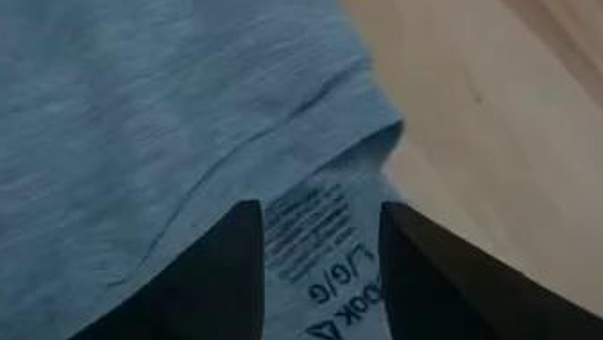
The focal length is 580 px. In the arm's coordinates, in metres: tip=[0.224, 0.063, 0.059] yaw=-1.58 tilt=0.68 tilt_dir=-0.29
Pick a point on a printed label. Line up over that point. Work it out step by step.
Printed label: at (308, 219)
Spot straight below the gripper: (246, 251)
Gap right in the image: about 0.019 m
Gap up in the image: about 0.010 m
Image right, in the arm's axes = (cos(yaw), sin(yaw)) = (cos(-1.58), sin(-1.58)) = (-0.009, -1.000)
Image up, in the arm's axes = (-sin(yaw), cos(yaw)) = (1.000, -0.009)
Move = gap right * image right + gap up * image up = 0.019 * (-0.009, -1.000) + 0.010 * (1.000, -0.009) = (0.010, -0.019) m
Target = tip + move = (0.224, 0.063) + (0.010, -0.019) = (0.234, 0.044) m
Distance to move = sqrt(0.010^2 + (-0.019)^2) = 0.021 m
Lined up before moving (within 0.02 m)? 0.021 >= 0.02, so no
